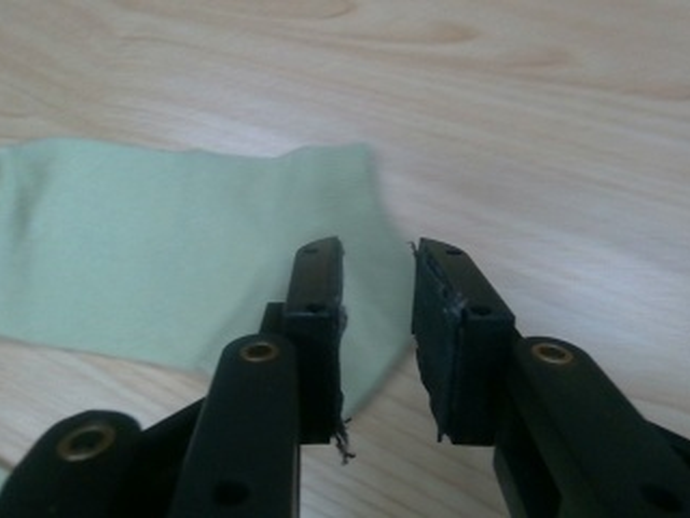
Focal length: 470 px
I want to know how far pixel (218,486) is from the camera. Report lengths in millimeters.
49
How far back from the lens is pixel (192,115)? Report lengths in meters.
0.183
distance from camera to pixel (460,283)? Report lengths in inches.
3.3
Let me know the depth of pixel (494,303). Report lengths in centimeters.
7.8
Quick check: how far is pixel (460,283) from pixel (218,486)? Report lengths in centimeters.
5.2
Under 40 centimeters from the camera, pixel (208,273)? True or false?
True.
